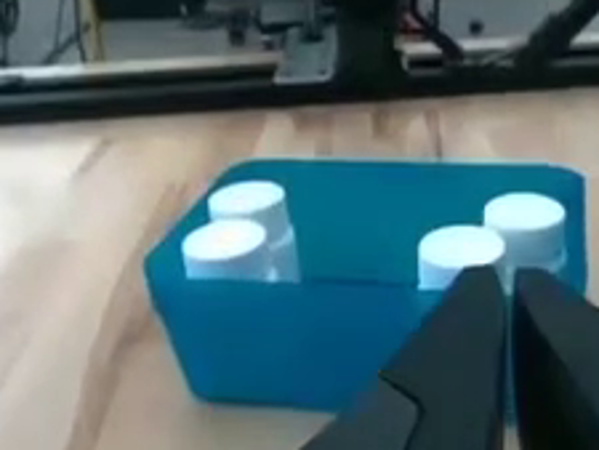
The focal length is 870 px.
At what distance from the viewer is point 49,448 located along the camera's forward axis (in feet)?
1.105

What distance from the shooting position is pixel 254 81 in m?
0.638

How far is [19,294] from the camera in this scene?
1.402 ft

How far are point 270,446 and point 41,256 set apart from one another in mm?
185

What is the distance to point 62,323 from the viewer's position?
0.402m

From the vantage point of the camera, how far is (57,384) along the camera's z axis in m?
0.366

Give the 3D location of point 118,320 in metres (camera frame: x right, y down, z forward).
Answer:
(-0.077, 0.041, 0.399)

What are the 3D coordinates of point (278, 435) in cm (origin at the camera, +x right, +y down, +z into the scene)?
(-0.6, 7.7, 32.9)

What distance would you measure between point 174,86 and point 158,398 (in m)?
0.344

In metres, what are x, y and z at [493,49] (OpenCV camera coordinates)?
(0.153, -0.138, 0.658)

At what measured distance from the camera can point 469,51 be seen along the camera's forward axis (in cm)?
65.6

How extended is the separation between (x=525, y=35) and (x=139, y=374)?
0.445 m

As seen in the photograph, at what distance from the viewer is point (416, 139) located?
542 millimetres

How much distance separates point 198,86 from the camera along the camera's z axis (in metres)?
0.646

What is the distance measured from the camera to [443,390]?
7.2 cm
